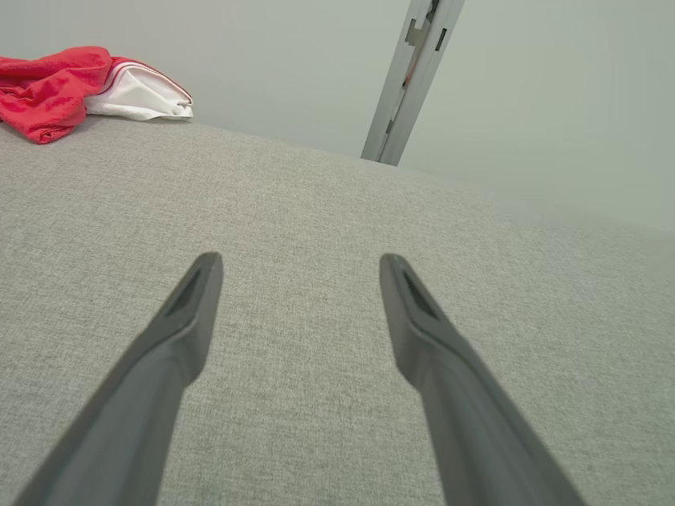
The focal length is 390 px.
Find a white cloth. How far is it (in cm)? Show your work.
Location: (140, 95)
Endpoints: (137, 120), (144, 64)
Size in the image = √((144 − 137)² + (120 − 64)²) = 56 px
Actual size ≈ 6.3 cm
Depth = focal length × actual size / size in the image = 390 × 6.3 / 56 = 43.9 cm
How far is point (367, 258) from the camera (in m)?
0.282
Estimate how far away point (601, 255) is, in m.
0.366
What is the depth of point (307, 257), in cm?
26.8
